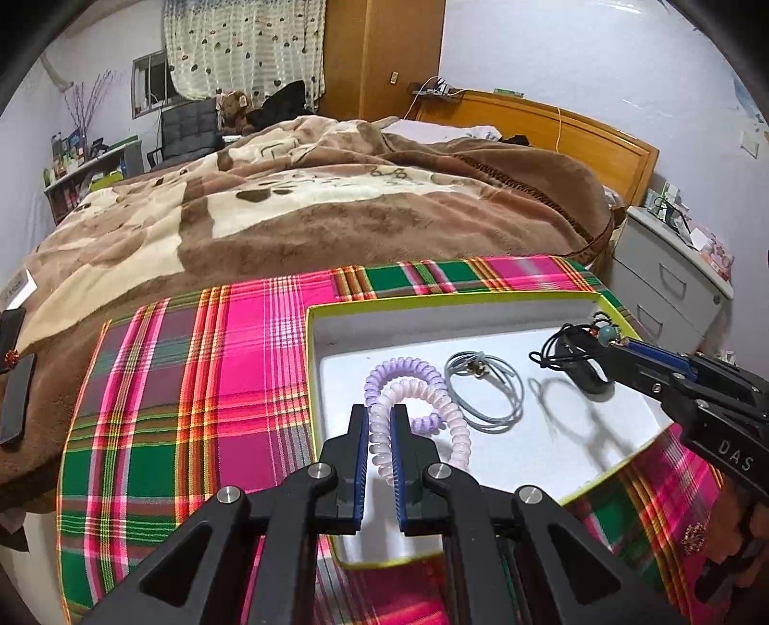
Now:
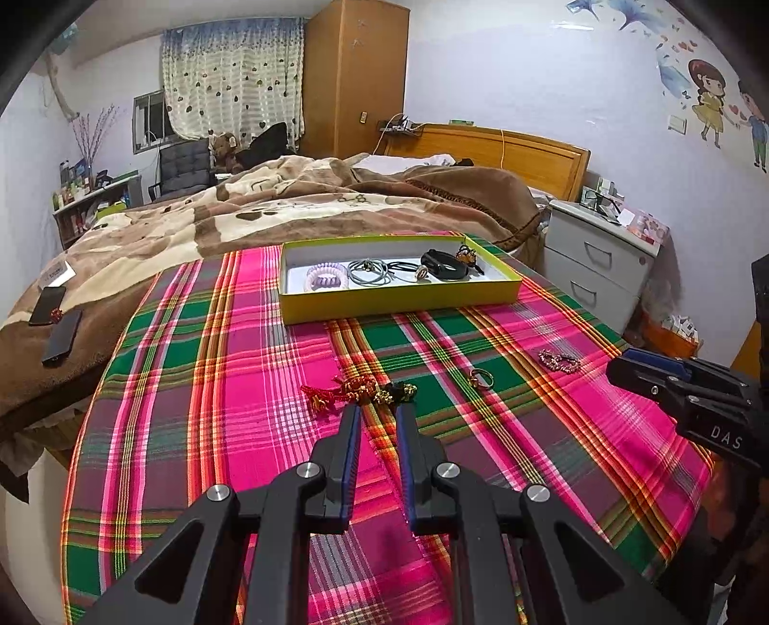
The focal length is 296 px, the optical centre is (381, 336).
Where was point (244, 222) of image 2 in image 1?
[247, 205]
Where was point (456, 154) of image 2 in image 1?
[503, 127]
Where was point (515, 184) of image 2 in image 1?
[590, 180]
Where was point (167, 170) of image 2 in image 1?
[170, 133]
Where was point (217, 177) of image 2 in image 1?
[225, 139]
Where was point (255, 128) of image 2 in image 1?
[269, 86]
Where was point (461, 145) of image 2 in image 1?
[508, 118]
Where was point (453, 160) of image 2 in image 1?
[499, 134]
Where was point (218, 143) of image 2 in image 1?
[227, 103]
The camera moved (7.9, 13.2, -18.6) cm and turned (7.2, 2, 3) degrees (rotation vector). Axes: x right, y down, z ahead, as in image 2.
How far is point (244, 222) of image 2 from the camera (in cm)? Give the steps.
Match in image 1: (247, 205)
Lens distortion: too large to triangulate
Depth by eye ≈ 72.1 cm
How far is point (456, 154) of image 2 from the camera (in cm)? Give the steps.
Match in image 1: (503, 127)
Lens distortion: too large to triangulate
Depth by eye ≈ 145.6 cm
